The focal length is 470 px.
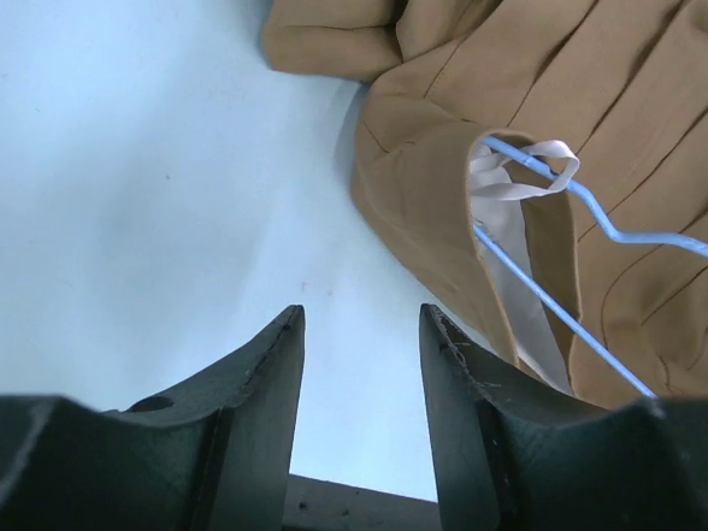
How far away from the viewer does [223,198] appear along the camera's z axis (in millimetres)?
231

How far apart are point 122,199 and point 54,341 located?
0.070 metres

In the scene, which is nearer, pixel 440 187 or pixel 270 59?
pixel 440 187

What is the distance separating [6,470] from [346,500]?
253mm

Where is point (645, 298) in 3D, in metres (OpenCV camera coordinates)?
(0.190, 0.021, 0.298)

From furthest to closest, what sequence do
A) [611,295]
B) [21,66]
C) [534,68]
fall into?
[611,295]
[534,68]
[21,66]

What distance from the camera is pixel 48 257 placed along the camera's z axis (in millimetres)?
209

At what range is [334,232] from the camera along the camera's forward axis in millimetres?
249

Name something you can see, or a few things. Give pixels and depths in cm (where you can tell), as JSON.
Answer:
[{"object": "skirt", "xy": [627, 100], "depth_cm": 25.6}, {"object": "waistband", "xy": [525, 293]}]

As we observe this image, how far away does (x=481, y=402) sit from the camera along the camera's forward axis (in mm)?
77

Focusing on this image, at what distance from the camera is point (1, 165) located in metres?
0.202

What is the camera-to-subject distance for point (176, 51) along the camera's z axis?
222 mm

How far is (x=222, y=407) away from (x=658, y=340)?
0.319 m

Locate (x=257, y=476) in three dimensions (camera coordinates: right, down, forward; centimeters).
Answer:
(-1.8, 4.0, 9.0)

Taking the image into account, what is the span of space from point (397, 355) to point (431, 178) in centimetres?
12.4

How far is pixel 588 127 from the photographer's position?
0.253 metres

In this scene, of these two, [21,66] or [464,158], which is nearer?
[464,158]

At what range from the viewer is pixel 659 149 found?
0.269 m
